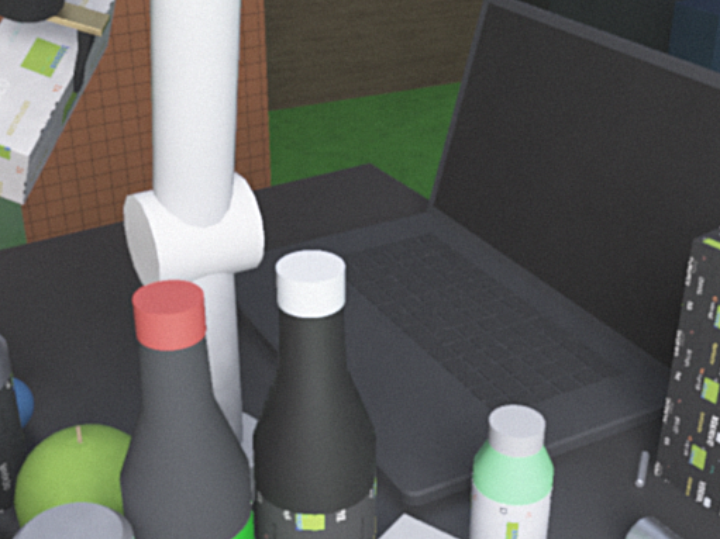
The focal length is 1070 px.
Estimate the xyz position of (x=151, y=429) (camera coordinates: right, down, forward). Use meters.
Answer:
(-0.091, 0.070, 0.462)

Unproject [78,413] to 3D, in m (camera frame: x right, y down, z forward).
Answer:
(-0.203, 0.104, 0.763)

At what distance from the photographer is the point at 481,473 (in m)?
0.596

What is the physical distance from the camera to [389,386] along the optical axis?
30.47 inches

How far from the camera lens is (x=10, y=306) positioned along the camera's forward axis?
0.897m

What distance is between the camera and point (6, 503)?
0.647m

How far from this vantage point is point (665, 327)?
2.573 feet

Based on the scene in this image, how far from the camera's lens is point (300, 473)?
1.604ft

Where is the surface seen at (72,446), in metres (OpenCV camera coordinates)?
(-0.164, 0.101, 0.604)

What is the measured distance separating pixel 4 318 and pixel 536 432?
49.3cm

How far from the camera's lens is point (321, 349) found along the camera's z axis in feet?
1.558

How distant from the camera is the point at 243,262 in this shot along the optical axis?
1.989 ft

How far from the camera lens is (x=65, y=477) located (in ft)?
1.935
